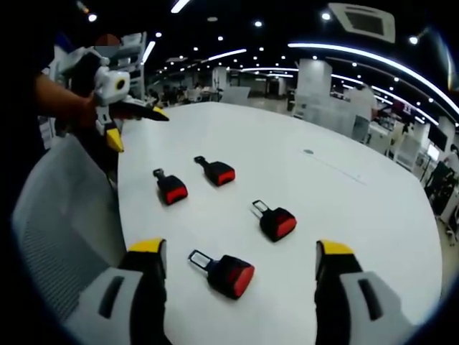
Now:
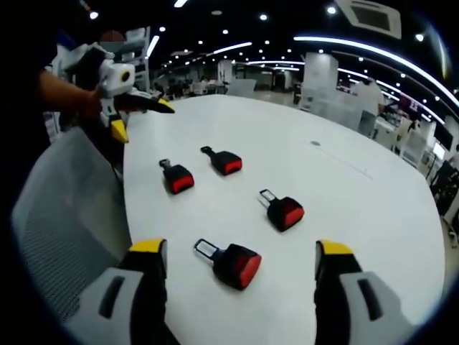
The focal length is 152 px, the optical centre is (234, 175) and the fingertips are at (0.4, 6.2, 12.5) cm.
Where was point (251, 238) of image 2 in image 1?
[244, 248]
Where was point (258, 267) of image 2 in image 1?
[251, 277]
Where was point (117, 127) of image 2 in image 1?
[112, 136]
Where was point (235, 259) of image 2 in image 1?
[229, 269]
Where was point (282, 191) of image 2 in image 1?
[274, 202]
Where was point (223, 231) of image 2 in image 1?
[216, 241]
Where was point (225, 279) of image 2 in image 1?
[220, 288]
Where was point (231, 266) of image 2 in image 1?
[225, 276]
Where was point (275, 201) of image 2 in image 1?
[268, 212]
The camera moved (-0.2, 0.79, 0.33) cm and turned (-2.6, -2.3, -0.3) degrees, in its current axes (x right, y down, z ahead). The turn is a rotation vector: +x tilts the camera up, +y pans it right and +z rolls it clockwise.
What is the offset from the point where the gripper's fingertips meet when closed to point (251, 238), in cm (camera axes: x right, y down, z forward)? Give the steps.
In image 1: (244, 248)
Lens distortion: small
Without the rotation = (244, 248) rotated by (2.6, 2.3, 0.3) degrees = (250, 240)
Disparity in y = 240 - 238 = 2 px, too small to triangulate
Depth by eye: about 21.0 cm
Right of the camera: about 2.6 cm
Down from the camera: about 9.2 cm
From the fingertips = (right, down, depth) - fingertips = (2.6, 9.2, 21.0) - (0.4, 6.2, 12.5) = (2.2, 3.0, 8.5) cm
Would closing now pinch that exact spot? no
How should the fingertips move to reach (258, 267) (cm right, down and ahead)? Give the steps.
In image 1: (251, 277)
Lens distortion: too large to triangulate
Depth by eye: about 16.0 cm
Right of the camera: about 3.0 cm
Down from the camera: about 11.1 cm
From the fingertips = (right, down, depth) - fingertips = (3.0, 11.1, 16.0) - (0.4, 6.2, 12.5) = (2.6, 4.9, 3.5) cm
Would closing now pinch that exact spot? no
